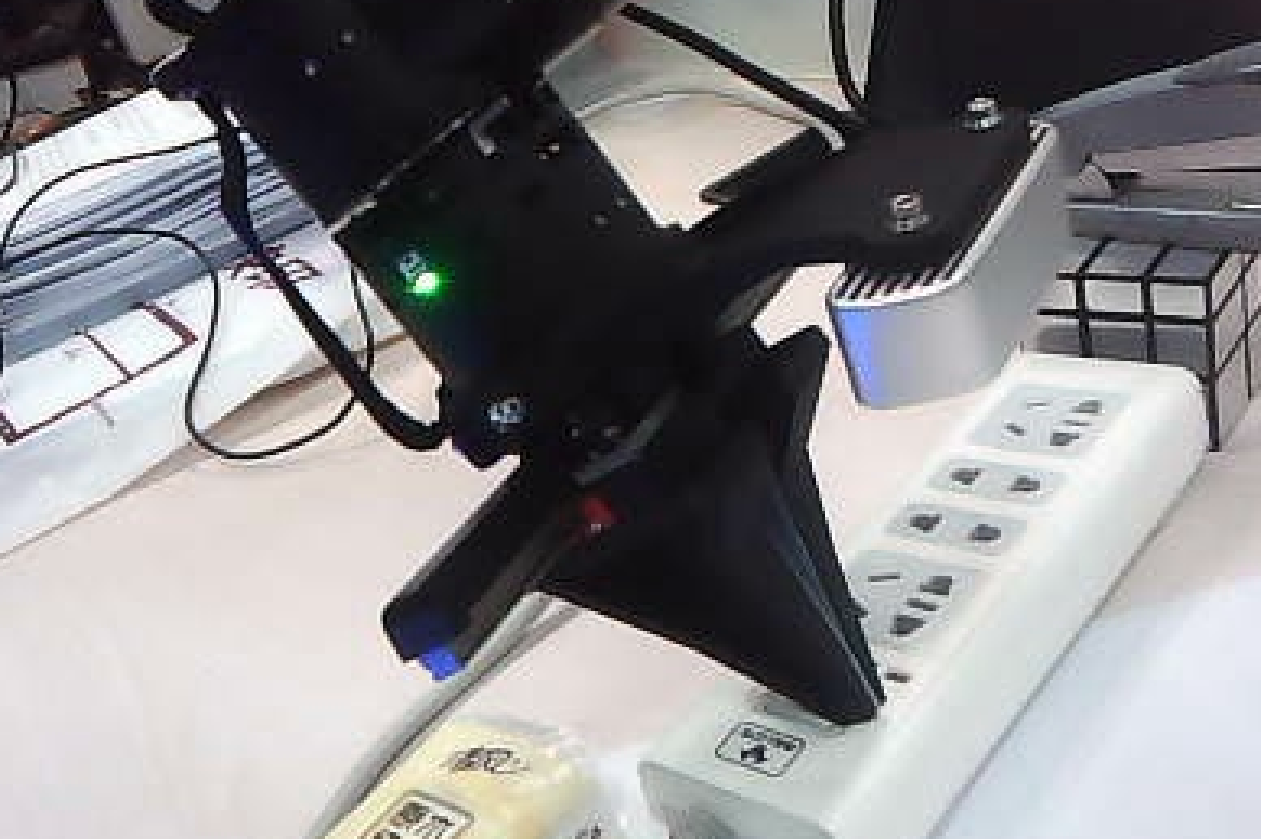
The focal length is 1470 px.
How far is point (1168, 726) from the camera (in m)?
0.355
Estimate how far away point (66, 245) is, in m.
0.723
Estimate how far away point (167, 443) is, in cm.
63.9
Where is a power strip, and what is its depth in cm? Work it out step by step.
Pixel: (1038, 502)
Opposite edges: (859, 537), (1028, 694)
Size in the image = √((1028 − 859)² + (694 − 537)²) = 231 px
True size ≈ 5.8 cm
Depth = focal length × true size / size in the image = 1470 × 5.8 / 231 = 36.9 cm
